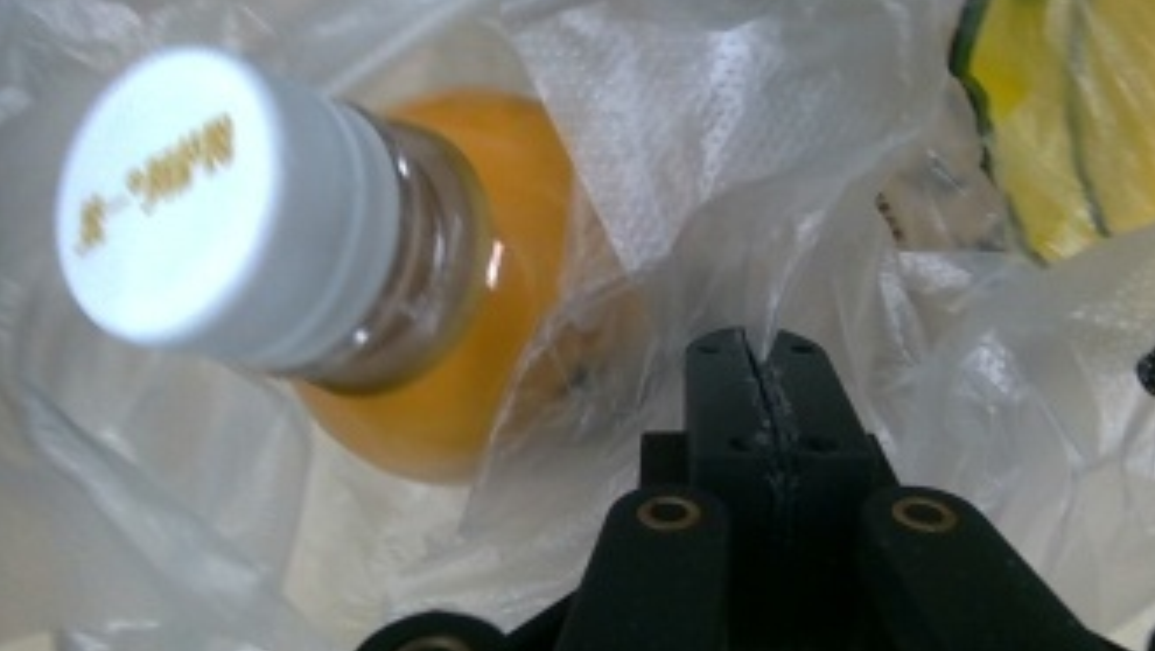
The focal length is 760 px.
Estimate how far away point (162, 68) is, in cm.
7.3
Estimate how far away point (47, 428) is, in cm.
27.6
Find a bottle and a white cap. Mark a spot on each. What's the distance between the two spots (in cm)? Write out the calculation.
Bottle: at (313, 243), depth: about 7.2 cm
White cap: at (225, 211), depth: about 6.8 cm
Offset across the image: about 0.7 cm
Depth offset = 7.2 - 6.8 = 0.4 cm
Distance = sqrt(offset across the image^2 + depth offset^2) = sqrt(0.7^2 + 0.4^2) = 0.8 cm
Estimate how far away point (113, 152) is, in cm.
7.3
